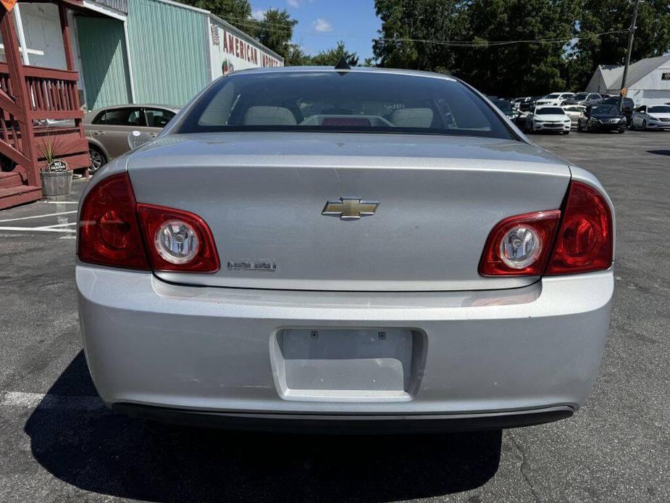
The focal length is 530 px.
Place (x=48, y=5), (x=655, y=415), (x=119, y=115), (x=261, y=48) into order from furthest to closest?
1. (x=261, y=48)
2. (x=48, y=5)
3. (x=119, y=115)
4. (x=655, y=415)

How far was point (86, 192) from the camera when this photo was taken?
1.72 metres

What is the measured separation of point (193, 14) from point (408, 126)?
1574 centimetres

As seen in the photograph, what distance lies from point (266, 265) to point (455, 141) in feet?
2.83

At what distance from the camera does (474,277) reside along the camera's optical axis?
1651mm

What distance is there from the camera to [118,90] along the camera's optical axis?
637 inches

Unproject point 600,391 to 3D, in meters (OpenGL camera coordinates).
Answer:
(1.36, -0.71, -2.73)

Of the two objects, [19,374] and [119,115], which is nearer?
[19,374]

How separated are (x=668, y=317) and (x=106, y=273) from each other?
369 cm

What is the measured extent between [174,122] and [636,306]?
11.2ft

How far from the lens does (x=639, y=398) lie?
267 cm

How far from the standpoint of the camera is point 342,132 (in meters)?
2.12

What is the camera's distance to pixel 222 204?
1600 mm

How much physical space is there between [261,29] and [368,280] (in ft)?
240

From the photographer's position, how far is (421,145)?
1.85 metres

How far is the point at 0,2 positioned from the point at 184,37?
9135 millimetres

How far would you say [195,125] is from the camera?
2.34 metres

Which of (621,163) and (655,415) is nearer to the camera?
(655,415)

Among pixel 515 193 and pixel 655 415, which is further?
pixel 655 415

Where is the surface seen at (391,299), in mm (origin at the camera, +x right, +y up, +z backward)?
(172, -147, -1623)

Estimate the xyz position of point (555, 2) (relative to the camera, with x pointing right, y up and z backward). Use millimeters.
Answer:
(23784, 26786, -57406)

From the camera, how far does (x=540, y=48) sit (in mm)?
55844

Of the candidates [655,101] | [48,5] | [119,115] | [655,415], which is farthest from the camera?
[655,101]
